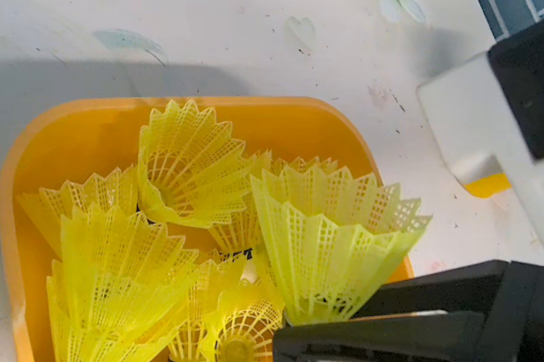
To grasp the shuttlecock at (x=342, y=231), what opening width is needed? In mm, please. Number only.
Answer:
69
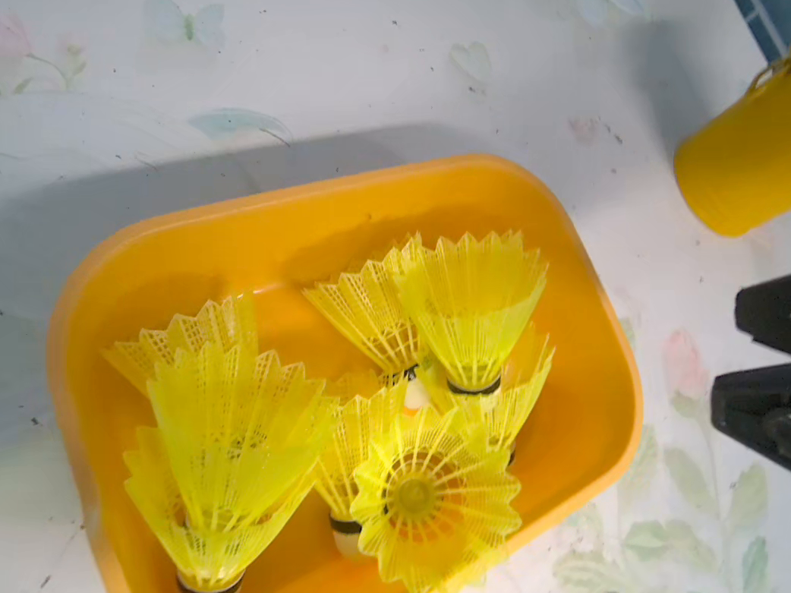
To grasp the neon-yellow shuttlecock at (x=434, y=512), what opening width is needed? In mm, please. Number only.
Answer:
64
